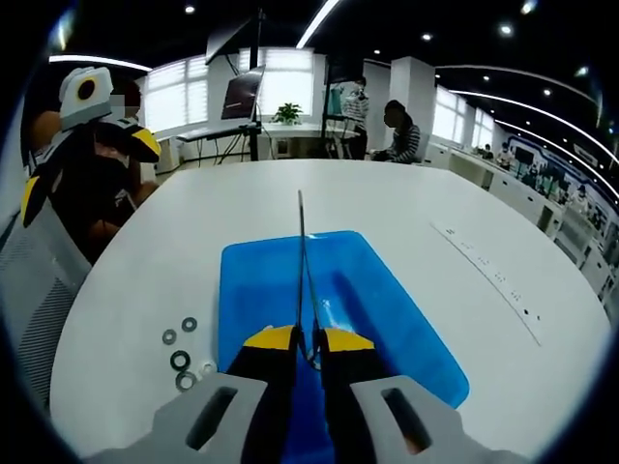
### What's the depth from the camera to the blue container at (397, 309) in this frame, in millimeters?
~130 mm

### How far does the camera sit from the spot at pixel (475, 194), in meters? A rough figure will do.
~0.55 m

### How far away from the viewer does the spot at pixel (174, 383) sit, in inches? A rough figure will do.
~4 in

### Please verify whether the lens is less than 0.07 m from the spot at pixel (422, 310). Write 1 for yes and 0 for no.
0

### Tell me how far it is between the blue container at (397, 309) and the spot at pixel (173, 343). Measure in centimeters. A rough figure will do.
~18 cm

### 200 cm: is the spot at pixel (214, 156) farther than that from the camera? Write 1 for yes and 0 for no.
1

